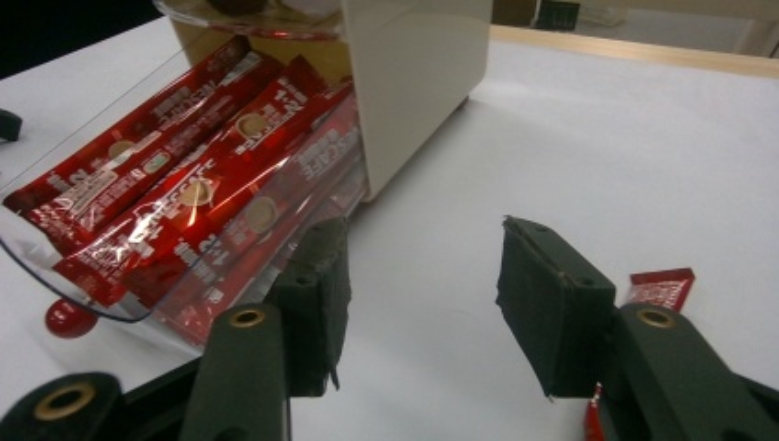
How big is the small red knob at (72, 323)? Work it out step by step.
Actual span ≈ 1.6 cm
Endpoints: (49, 311), (86, 330)
Span in the image = sqrt((86 - 49)^2 + (330 - 311)^2) = 42 px
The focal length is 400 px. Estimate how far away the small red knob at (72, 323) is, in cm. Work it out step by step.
Depth = focal length * actual span / span in the image = 400 * 1.6 / 42 = 15.2 cm
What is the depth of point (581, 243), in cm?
20.9
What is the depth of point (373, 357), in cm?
17.4
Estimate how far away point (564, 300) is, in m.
0.071
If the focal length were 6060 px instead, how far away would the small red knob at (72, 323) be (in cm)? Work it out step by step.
Depth = focal length * actual span / span in the image = 6060 * 1.6 / 42 = 230.9 cm
